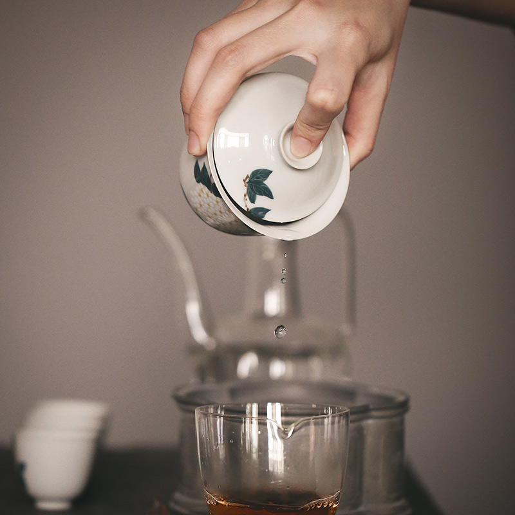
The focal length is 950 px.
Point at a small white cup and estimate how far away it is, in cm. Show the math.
Location: (55, 464)
Edges: (47, 509), (60, 430)
Apparent size = √((60 − 47)² + (509 − 430)²) = 80 px
True size ≈ 5.1 cm
Distance from the camera = focal length × true size / apparent size = 950 × 5.1 / 80 = 60.6 cm
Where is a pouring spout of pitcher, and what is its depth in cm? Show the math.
Location: (188, 276)
Edges: (153, 208), (212, 348)
Apparent size = √((212 − 153)² + (348 − 208)²) = 152 px
True size ≈ 12.0 cm
Distance from the camera = focal length × true size / apparent size = 950 × 12.0 / 152 = 75.0 cm
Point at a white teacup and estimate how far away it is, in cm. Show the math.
Location: (68, 415)
Edges: (26, 416), (107, 414)
Apparent size = √((107 − 26)² + (416 − 414)²) = 81 px
True size ≈ 6.0 cm
Distance from the camera = focal length × true size / apparent size = 950 × 6.0 / 81 = 70.4 cm
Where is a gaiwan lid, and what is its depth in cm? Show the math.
Location: (272, 161)
Edges: (239, 88), (313, 232)
Apparent size = √((313 − 239)² + (232 − 88)²) = 162 px
True size ≈ 8.4 cm
Distance from the camera = focal length × true size / apparent size = 950 × 8.4 / 162 = 49.3 cm
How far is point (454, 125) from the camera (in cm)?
101.5
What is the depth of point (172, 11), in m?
0.964
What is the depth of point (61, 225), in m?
0.938
